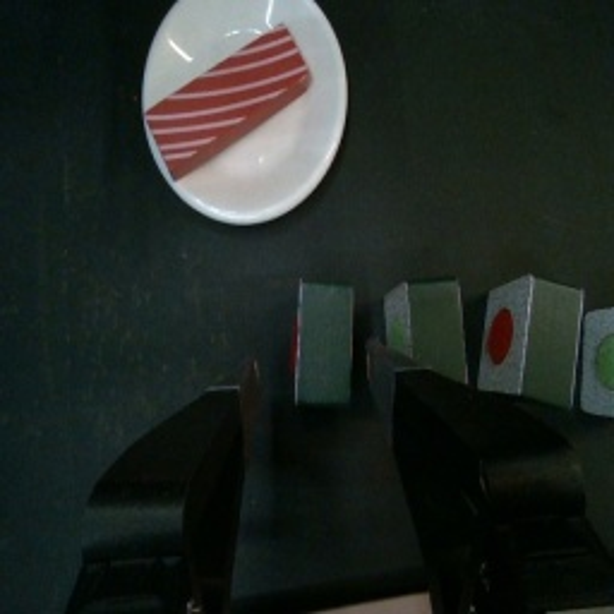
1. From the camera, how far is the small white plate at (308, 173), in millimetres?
approximately 183 mm
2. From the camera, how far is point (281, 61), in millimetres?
approximately 186 mm
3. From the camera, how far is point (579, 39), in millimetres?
approximately 197 mm
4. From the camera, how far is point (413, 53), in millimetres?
approximately 195 mm
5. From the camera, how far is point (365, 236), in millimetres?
approximately 188 mm
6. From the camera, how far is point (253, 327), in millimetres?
approximately 184 mm
